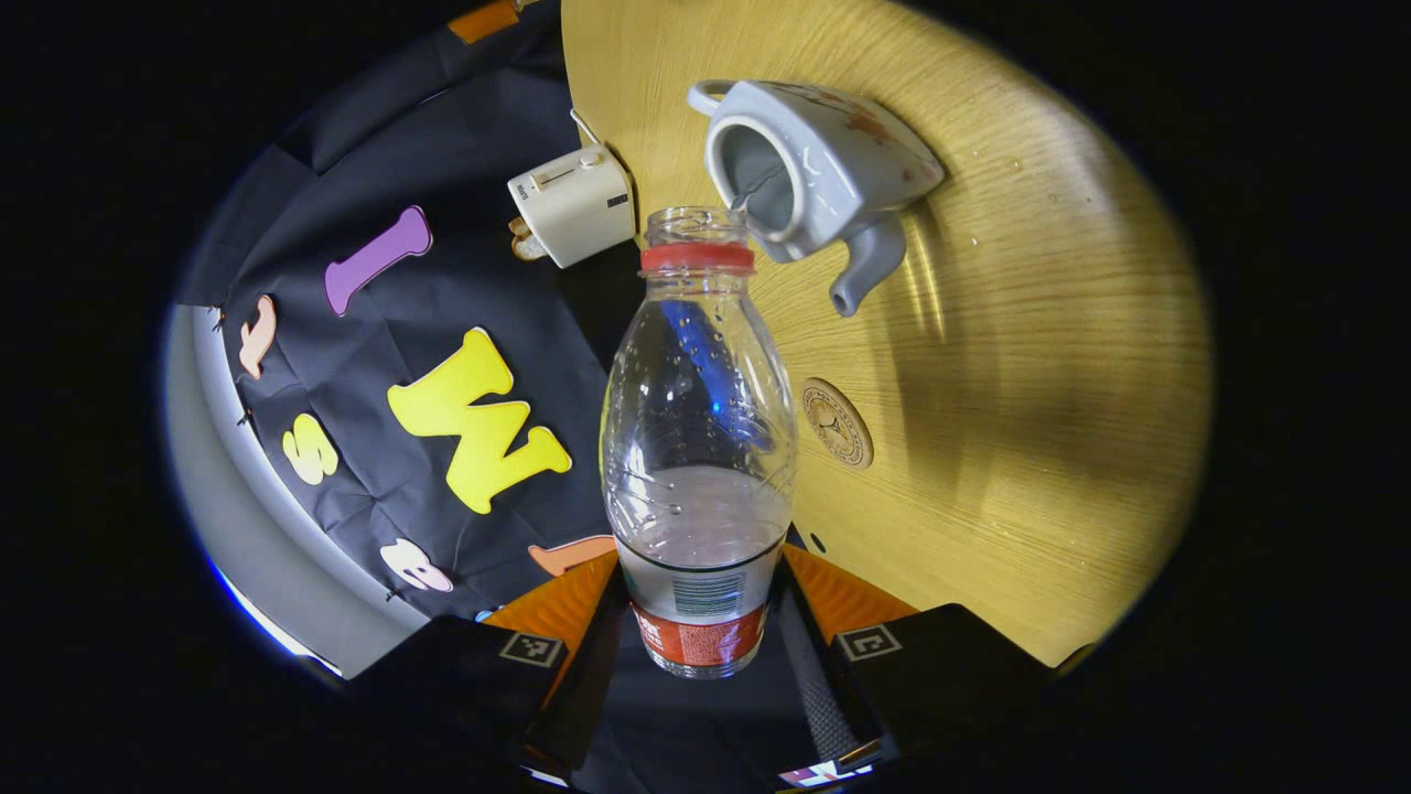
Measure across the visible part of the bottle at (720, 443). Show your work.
True span ≈ 5.4 cm
Edges: (600, 443), (796, 443)
Span in pixels = 796 - 600 = 196 px
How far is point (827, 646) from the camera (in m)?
0.063
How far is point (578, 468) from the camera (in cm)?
64.6
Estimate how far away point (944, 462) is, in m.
0.177
